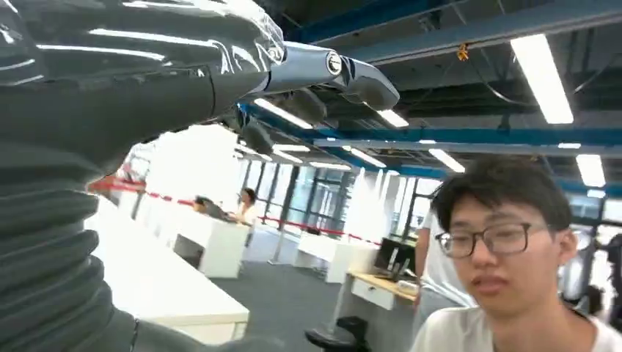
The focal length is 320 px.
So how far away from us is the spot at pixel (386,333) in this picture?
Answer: 242.5 centimetres.
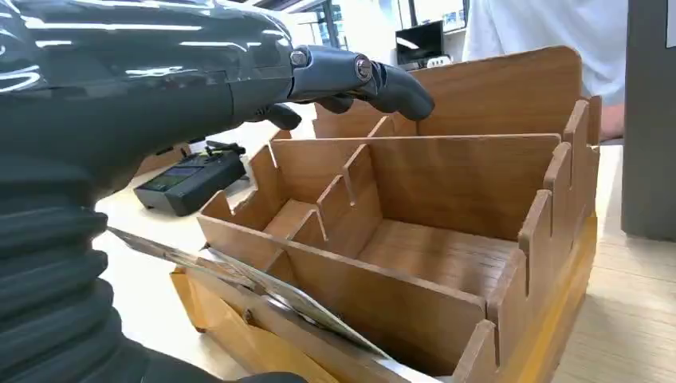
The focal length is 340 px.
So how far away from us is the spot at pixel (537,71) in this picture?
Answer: 16.7 centimetres.
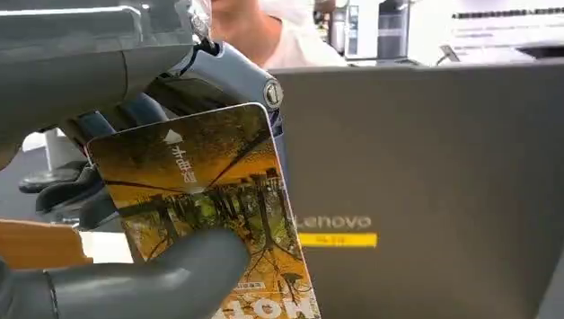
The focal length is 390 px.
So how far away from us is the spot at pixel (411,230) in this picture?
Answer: 31.4 centimetres.
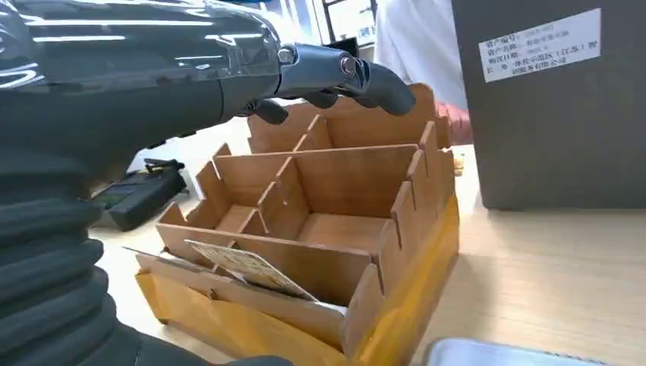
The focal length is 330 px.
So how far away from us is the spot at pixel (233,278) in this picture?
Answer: 19.4 centimetres.
